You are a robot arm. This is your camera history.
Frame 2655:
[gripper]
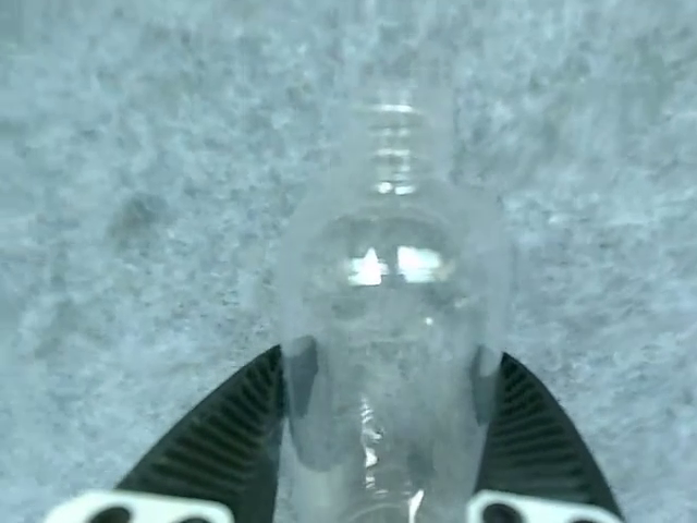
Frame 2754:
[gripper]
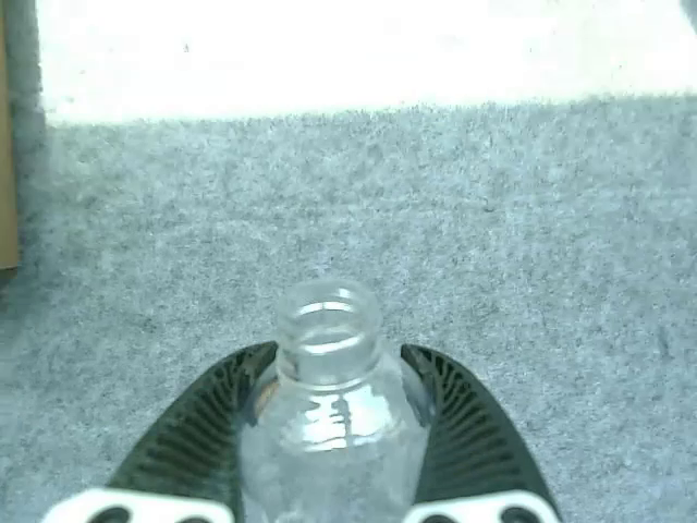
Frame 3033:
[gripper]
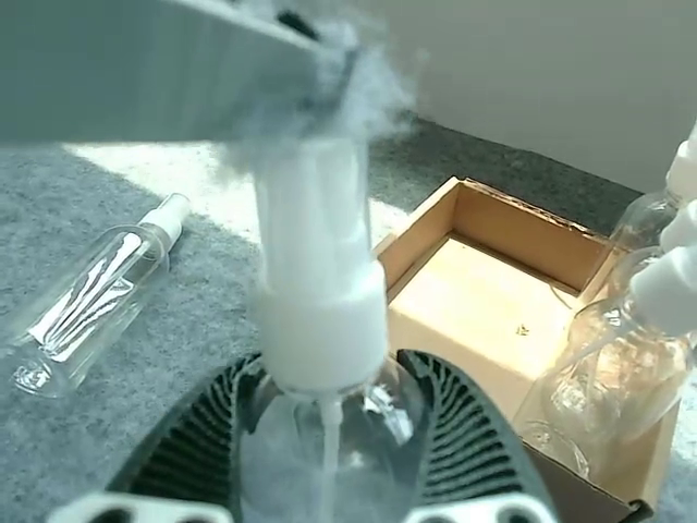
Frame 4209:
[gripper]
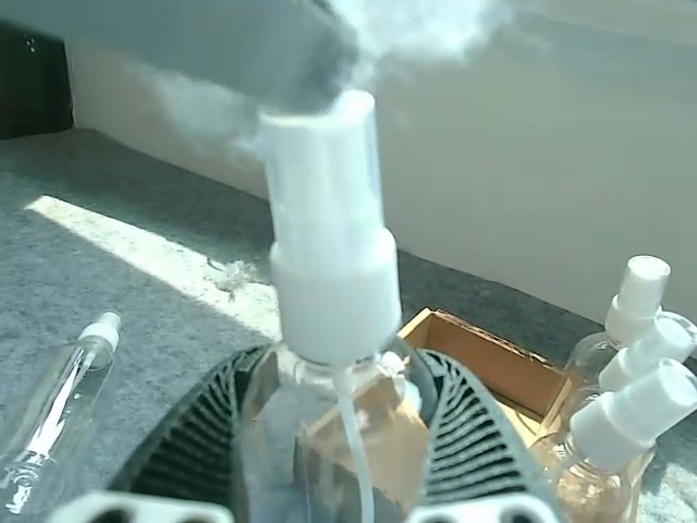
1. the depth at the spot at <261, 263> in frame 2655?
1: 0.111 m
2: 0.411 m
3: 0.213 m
1
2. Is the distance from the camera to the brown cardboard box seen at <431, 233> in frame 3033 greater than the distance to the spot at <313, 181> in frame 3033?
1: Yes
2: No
1
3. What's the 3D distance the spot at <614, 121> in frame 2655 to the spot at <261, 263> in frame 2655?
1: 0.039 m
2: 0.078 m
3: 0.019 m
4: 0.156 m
2
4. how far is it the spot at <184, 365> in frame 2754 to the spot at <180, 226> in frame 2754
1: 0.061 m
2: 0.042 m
1
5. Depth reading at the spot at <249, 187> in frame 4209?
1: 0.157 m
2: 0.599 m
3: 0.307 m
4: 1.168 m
2
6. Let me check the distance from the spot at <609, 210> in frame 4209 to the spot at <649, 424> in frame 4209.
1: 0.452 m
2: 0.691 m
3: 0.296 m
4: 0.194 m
3
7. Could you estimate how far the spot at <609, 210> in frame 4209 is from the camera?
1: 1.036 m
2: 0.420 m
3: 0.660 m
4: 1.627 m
2
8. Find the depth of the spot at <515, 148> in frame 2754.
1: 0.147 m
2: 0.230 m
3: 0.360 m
2
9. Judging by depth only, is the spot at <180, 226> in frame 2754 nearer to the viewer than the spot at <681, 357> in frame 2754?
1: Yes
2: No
1
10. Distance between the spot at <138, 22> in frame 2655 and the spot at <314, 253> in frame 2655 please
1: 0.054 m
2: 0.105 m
1
